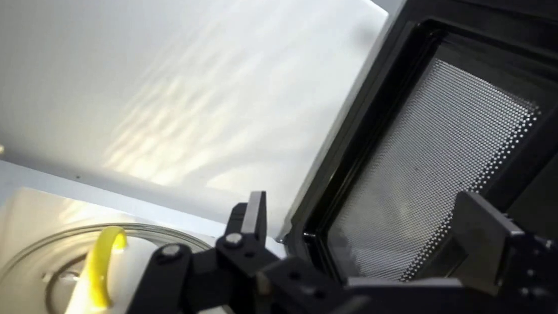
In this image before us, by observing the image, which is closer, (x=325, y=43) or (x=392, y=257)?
(x=392, y=257)

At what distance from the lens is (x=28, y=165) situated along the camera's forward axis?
36.0 centimetres

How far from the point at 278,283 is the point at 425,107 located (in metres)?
0.28

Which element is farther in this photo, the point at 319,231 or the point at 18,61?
the point at 319,231

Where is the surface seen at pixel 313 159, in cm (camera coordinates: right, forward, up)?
(4.3, 41.8, -0.3)

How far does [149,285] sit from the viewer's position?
0.09m

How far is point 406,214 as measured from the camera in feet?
1.01

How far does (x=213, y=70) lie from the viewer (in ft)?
1.13

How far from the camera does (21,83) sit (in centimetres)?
32.0

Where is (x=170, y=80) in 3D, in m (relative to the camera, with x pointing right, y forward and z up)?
(-0.106, 0.341, 0.075)

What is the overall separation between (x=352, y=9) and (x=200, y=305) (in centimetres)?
31.4

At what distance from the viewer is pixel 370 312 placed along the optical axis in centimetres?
7.5

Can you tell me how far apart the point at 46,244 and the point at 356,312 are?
37.2cm

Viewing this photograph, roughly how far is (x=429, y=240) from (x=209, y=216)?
0.26m

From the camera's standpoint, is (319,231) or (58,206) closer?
(58,206)

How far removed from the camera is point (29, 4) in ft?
0.95

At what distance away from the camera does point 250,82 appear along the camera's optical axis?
1.169 feet

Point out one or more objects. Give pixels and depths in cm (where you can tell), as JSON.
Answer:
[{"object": "white mug", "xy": [127, 272]}, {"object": "glass turntable", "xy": [26, 283]}, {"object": "microwave door", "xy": [411, 177], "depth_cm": 31.3}]
